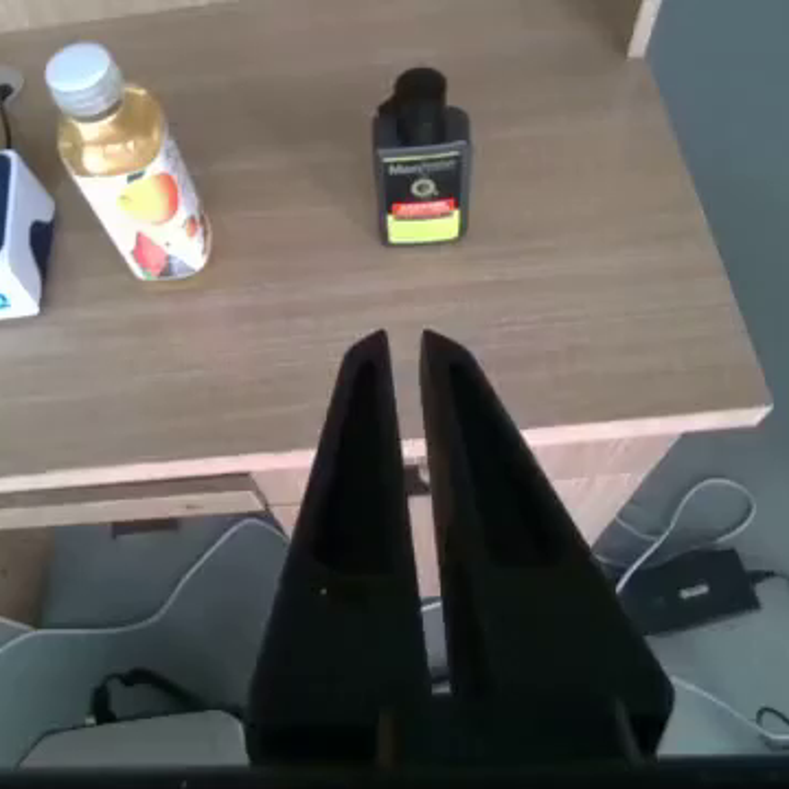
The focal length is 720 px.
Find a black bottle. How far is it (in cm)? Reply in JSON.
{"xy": [419, 128], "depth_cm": 41.1}
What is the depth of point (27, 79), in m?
0.658
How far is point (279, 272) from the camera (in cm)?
53.3
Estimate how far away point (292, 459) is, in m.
0.475
